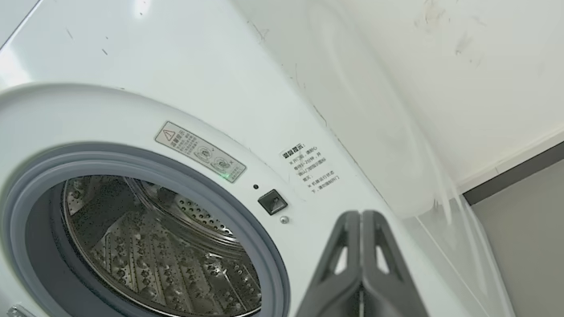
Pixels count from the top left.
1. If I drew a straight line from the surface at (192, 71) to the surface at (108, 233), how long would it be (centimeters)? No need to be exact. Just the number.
54
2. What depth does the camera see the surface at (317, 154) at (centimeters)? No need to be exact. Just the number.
35
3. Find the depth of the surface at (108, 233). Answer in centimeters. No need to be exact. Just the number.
78
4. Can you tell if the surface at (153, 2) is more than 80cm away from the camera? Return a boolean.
false
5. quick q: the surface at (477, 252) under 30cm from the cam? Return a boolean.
false
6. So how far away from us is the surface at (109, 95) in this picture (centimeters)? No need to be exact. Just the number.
39
